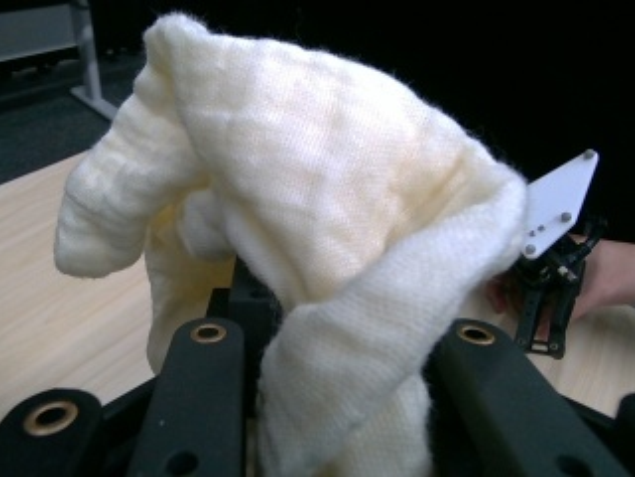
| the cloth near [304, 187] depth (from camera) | 7.1 centimeters |
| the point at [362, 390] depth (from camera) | 6.1 centimeters |
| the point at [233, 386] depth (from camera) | 6.2 centimeters |
